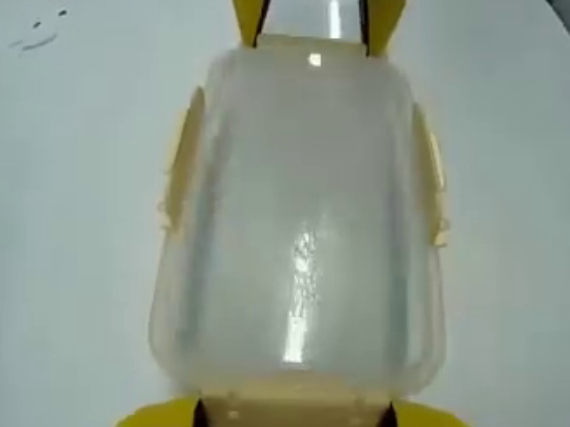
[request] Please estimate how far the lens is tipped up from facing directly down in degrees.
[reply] around 27°
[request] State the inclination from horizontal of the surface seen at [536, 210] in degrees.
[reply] around 0°
